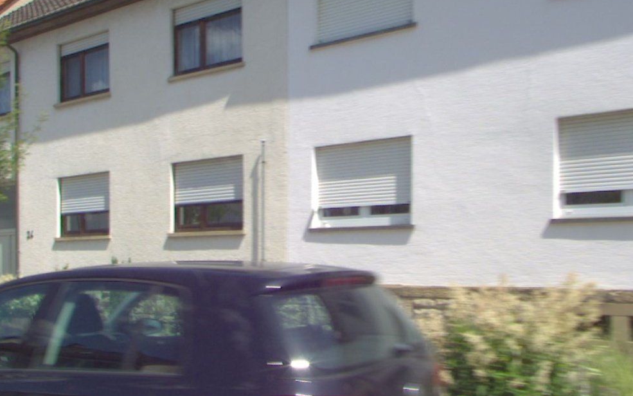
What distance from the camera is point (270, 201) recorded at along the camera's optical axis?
435 inches

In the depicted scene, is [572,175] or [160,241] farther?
[160,241]

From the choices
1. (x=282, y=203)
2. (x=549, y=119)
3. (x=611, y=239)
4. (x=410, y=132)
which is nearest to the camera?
(x=611, y=239)

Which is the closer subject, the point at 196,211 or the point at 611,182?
the point at 611,182

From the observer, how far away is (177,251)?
12138 mm

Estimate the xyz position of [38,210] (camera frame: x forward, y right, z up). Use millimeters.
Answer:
(14574, -6516, -277)

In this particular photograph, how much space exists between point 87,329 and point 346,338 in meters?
1.33

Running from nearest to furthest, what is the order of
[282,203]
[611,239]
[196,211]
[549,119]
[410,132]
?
[611,239] < [549,119] < [410,132] < [282,203] < [196,211]

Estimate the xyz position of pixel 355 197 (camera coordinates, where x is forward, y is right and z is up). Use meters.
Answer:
(10.30, 0.62, -0.01)

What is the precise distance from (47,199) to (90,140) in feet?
6.27

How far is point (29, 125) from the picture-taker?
48.9 feet

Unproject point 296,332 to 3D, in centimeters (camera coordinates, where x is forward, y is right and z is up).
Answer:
(311, -10, -64)

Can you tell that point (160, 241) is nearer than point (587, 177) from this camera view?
No

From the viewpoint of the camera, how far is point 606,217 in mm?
8394

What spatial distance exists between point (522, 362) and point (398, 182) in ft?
16.3

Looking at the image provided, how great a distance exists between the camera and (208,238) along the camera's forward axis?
11.7m

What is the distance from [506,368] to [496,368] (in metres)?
0.20

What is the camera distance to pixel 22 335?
296cm

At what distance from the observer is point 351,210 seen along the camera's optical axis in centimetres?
1069

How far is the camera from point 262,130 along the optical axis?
36.9 ft

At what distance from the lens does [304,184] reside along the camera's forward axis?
10.7 metres

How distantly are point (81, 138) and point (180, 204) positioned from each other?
3.26 meters

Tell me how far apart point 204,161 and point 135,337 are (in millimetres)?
9669
